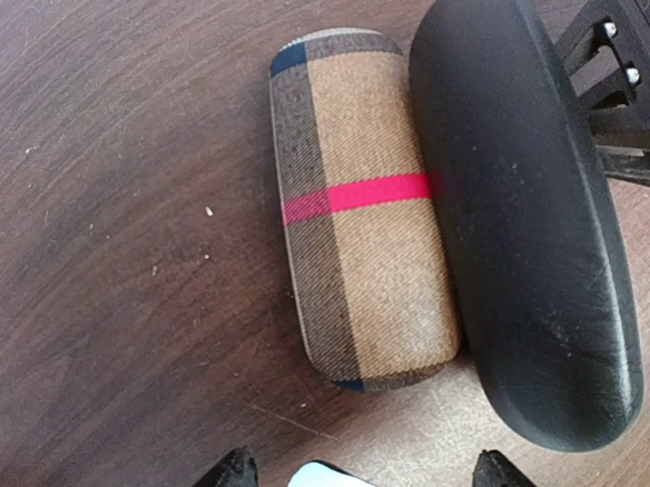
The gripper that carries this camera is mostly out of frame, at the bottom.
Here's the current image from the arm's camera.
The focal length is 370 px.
For alignment with the black case near (530, 222), the direction of travel is right.
To face the plaid case near (363, 212) head-on, the hand should translate 1 millimeter left and 55 millimeters up.
To be level with the black case near (530, 222), the gripper must still advance 27 millimeters.
Only counting the approach direction, the plaid case near (363, 212) is forward of the fingertip plane by 62 millimeters.
In the gripper's frame, the black case near (530, 222) sits relative to its pointing line, up or down, at 62 millimeters up.
